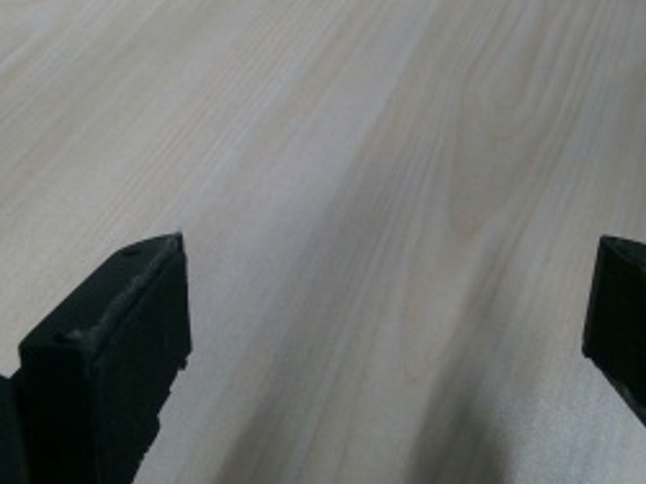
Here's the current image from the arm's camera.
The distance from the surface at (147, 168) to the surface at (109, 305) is 0.098 metres.
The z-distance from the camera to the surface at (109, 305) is 0.074 metres.
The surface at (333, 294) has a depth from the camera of 0.143 metres.
